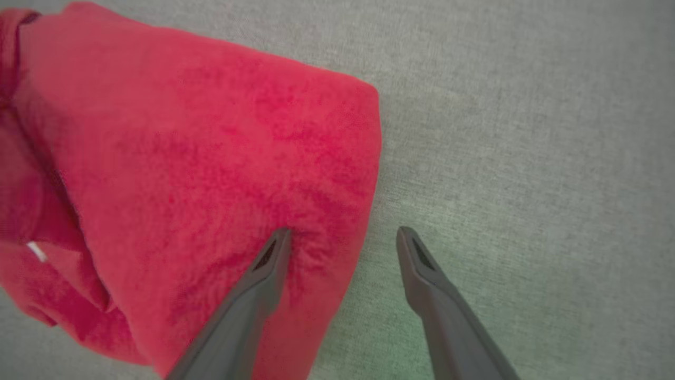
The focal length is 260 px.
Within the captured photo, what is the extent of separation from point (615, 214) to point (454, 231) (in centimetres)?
8.2

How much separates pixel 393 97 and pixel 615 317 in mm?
150

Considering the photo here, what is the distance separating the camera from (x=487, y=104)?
0.14 m

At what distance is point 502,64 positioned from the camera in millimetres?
140

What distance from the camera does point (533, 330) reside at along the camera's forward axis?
4.56 inches

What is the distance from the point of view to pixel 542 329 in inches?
4.55

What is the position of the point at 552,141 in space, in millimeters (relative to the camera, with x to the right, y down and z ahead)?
(111, -25, 131)

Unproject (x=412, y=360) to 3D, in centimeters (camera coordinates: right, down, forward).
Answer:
(3.5, 7.8, 11.8)

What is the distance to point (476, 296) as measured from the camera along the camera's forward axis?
4.69 inches

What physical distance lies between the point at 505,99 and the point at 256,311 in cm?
15.2

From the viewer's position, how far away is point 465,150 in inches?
5.13

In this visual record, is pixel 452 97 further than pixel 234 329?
Yes

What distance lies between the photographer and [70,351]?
129 mm

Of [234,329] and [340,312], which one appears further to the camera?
[340,312]

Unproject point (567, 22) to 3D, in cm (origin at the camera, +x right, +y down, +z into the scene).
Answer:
(13.9, -10.1, 14.9)

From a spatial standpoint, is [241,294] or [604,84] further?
[604,84]

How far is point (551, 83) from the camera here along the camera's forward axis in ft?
0.45

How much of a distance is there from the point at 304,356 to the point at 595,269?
140 millimetres

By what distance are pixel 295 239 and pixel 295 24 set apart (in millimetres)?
121

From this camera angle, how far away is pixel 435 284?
7.8cm
